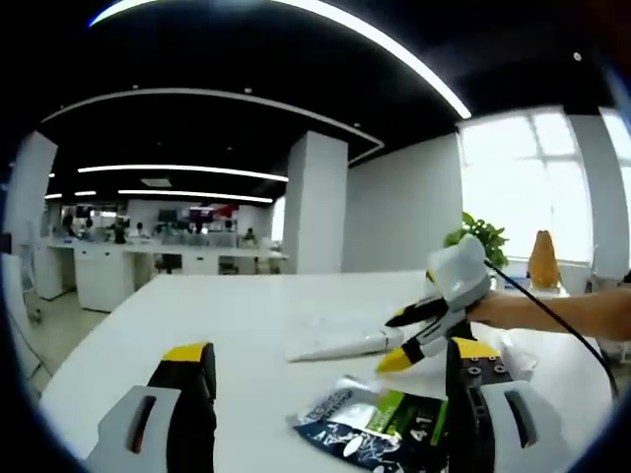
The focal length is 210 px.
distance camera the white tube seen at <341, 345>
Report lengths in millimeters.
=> 289mm
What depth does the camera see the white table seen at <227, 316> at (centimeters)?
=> 39.8cm
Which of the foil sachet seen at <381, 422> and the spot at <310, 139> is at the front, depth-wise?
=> the foil sachet seen at <381, 422>
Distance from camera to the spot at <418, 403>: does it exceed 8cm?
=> yes
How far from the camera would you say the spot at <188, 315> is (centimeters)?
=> 36.0cm
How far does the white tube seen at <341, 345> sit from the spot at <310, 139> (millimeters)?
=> 3026mm
